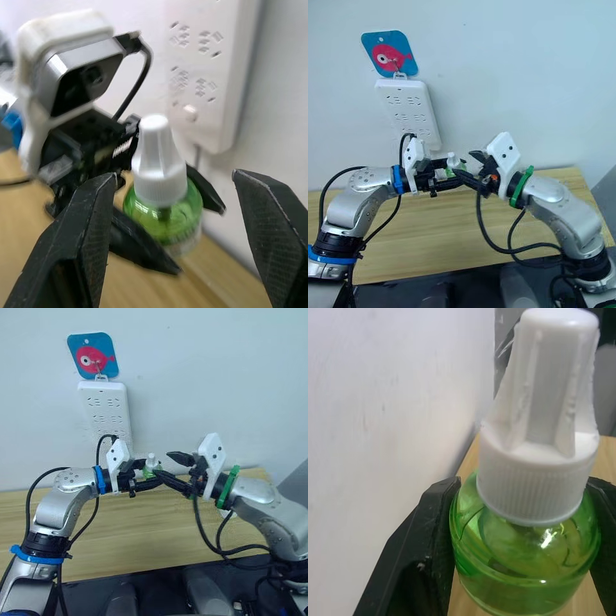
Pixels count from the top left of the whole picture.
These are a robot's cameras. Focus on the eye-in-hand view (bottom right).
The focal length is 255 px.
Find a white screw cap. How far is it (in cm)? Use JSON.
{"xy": [544, 430], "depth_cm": 5.7}
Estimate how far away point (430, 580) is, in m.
0.06
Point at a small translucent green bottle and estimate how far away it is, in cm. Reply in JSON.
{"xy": [524, 555], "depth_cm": 6.2}
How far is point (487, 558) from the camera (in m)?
0.06
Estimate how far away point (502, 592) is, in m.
0.07
